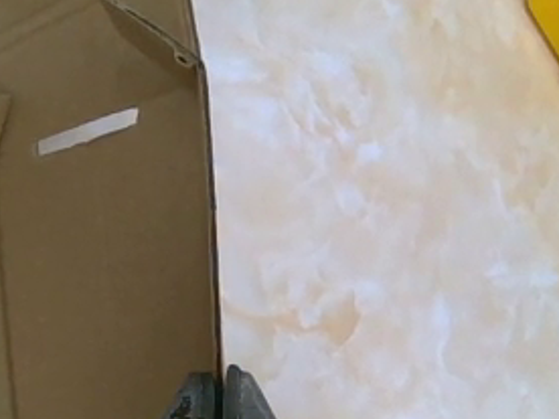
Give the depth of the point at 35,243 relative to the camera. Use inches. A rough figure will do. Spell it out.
Eight inches
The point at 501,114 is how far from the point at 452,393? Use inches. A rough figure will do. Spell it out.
Five inches
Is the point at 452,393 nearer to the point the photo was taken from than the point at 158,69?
No
